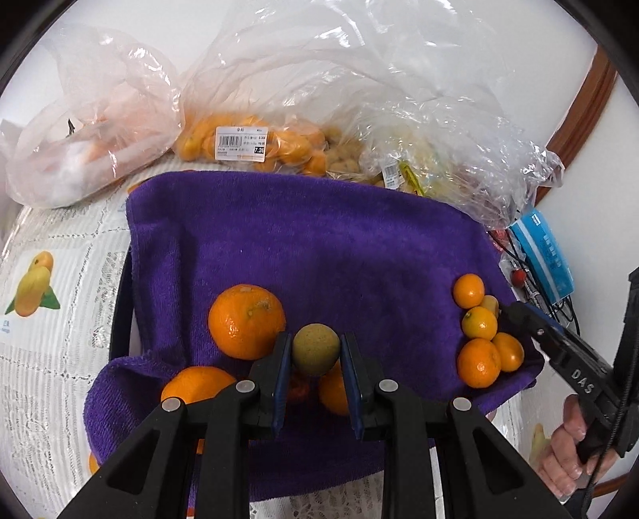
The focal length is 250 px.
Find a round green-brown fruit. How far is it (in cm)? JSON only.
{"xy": [316, 351], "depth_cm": 10.7}
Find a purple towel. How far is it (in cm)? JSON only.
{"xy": [319, 247], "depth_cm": 19.5}
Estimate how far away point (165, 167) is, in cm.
20.5
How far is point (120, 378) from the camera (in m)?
0.080
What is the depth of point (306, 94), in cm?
16.7
